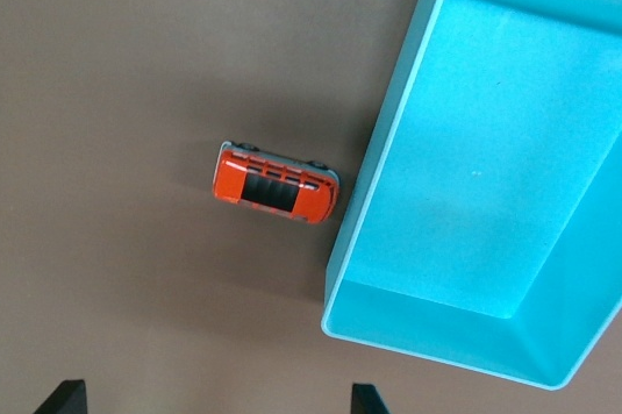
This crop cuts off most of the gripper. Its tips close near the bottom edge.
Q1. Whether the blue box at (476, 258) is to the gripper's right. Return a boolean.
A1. true

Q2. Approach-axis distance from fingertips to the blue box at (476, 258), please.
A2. Roughly 31.8 centimetres.

